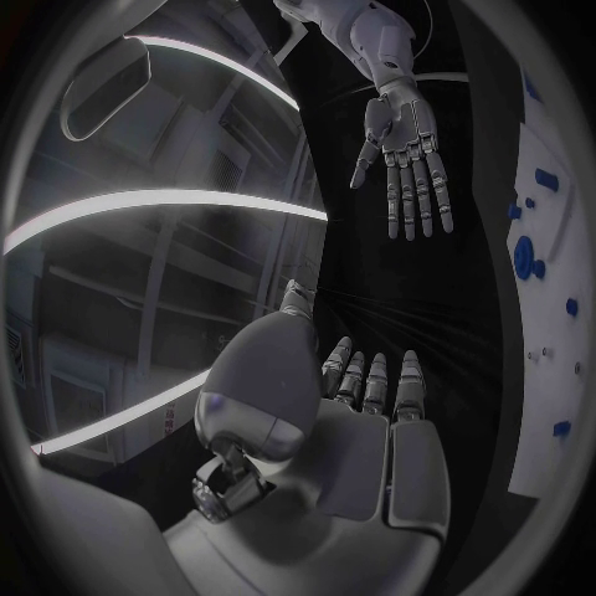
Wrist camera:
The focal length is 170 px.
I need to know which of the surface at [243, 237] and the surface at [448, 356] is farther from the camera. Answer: The surface at [243, 237].
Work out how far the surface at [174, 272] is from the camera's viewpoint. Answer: 1.58 m.
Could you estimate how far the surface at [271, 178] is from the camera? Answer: 2.51 m.
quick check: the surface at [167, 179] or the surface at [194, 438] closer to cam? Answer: The surface at [194, 438].
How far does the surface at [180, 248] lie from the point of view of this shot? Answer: 1.60 m.
